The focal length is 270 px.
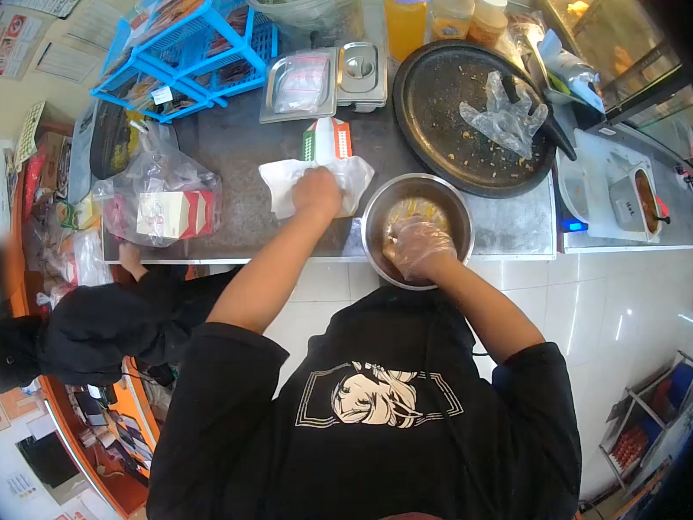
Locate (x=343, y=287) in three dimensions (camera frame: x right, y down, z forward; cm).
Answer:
(-1.5, 14.7, 141.2)

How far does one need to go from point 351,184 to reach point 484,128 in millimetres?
317

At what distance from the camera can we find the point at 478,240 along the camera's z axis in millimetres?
533

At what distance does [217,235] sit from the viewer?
62.9 centimetres

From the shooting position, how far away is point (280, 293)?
1.169 ft

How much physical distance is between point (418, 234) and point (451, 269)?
9.8cm

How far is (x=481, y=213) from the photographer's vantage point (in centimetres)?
52.7

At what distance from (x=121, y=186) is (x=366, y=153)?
57.5 cm

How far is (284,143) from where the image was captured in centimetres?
58.3

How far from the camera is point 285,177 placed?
20.41 inches

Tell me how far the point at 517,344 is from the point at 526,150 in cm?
37.9

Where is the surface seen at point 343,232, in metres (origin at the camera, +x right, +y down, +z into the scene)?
(-0.006, -0.059, 0.579)

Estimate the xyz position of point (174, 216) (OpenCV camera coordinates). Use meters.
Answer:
(-0.388, -0.099, 0.512)

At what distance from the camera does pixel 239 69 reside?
20.75 inches

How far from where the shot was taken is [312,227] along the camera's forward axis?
0.41 meters

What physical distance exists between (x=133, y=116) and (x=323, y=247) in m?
0.86

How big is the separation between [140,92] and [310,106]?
17.80 inches

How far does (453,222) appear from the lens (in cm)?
50.0
